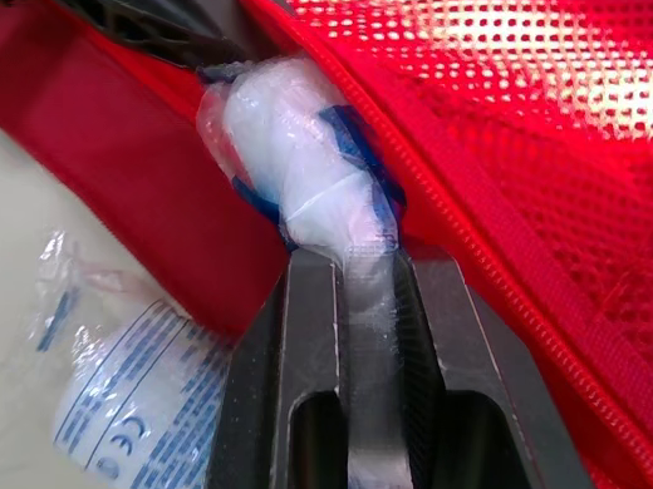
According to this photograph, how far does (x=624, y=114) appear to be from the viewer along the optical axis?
127 millimetres

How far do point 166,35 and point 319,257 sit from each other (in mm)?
57

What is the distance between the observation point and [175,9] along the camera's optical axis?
3.64 inches

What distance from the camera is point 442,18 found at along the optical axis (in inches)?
5.17

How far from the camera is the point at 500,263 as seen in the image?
91mm

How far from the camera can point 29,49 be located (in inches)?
5.28

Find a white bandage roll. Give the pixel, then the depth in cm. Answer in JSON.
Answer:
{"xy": [290, 154], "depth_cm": 8.9}

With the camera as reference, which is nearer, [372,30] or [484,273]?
[484,273]

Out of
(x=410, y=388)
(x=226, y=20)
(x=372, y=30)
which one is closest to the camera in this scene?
(x=410, y=388)

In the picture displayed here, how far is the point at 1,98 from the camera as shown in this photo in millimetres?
131

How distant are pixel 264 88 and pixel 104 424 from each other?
0.240 feet

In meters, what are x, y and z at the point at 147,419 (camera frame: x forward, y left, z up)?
(0.096, 0.035, -0.034)

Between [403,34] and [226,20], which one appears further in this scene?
[403,34]

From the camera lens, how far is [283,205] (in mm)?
88

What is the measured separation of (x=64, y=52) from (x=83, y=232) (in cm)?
5.4

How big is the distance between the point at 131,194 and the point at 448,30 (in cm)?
9.4

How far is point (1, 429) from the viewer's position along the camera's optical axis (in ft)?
0.36

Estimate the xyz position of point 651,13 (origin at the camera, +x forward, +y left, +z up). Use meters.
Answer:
(0.136, -0.090, 0.064)
